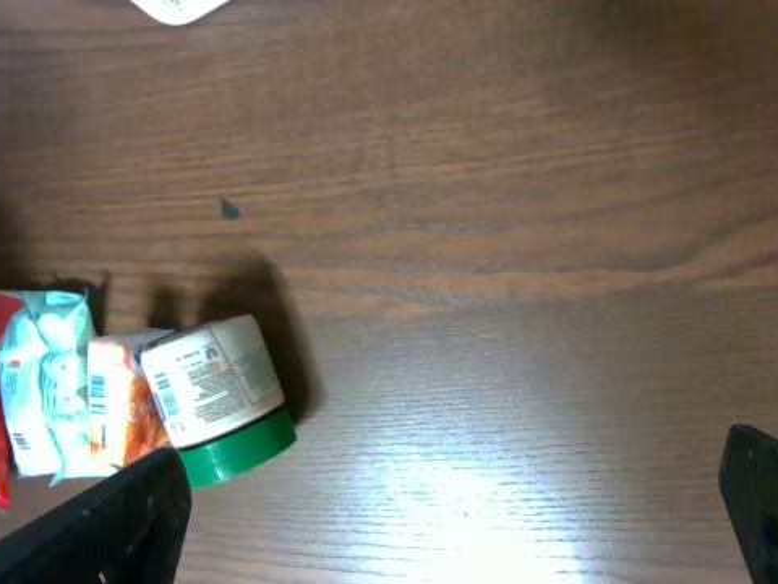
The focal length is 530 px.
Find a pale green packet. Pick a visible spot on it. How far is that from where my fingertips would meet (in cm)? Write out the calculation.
Where the fingertips would meet: at (439, 482), depth ≈ 9.5 cm
Pale green packet: at (41, 354), depth ≈ 34.2 cm
Ahead = object depth - fingertip depth = 34.2 - 9.5 = 24.7 cm
Right of the fingertips ≈ -26.2 cm
Down from the fingertips ≈ 0.8 cm
Straight-line distance = sqrt(ahead^2 + right^2 + down^2) = sqrt(24.7^2 + (-26.2)^2 + 0.8^2) = 36.0 cm
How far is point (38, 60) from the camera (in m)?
0.358
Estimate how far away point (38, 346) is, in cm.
34.2
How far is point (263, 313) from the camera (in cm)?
34.2
